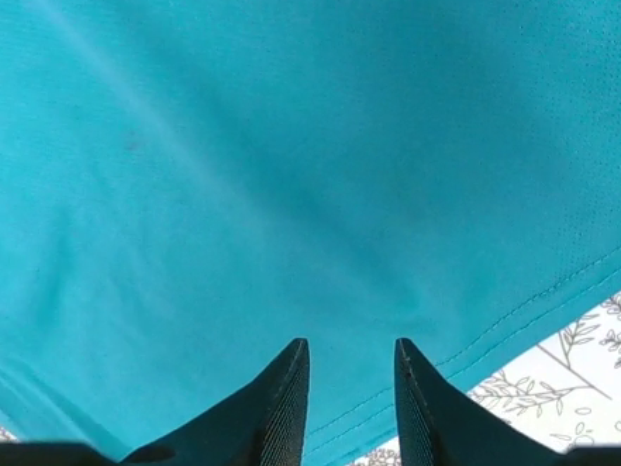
Question: Is the surface at (521, 44) nearer to the camera than the surface at (162, 165), or the other way round?
Answer: The surface at (521, 44)

Question: From where the camera is, is the surface at (293, 307) the more distant one compared to the surface at (141, 30)?
Answer: Yes

Question: Tell me if the surface at (532, 118) is nearer to the camera than 70 mm.
Answer: No

Question: Compute the depth of the surface at (247, 96) in camera coordinates.
Answer: 176 mm

Question: Length of the straight line joining the surface at (521, 44) and the surface at (141, 30)?
Answer: 111 mm

Question: How much distance separates the camera from the surface at (41, 140)?
Answer: 192 mm

Question: Report the point-to-point distance between the surface at (532, 118) and the surface at (247, 96).
Answer: 87 mm

